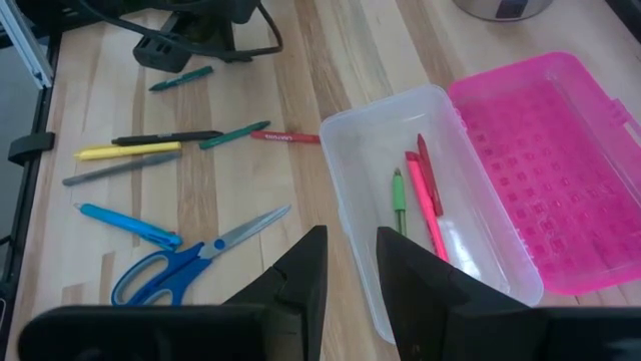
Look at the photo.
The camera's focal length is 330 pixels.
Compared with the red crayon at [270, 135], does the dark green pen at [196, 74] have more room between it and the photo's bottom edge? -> yes
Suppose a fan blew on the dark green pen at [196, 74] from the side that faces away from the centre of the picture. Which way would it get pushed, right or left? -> right
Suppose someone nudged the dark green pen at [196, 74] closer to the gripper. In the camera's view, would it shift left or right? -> right
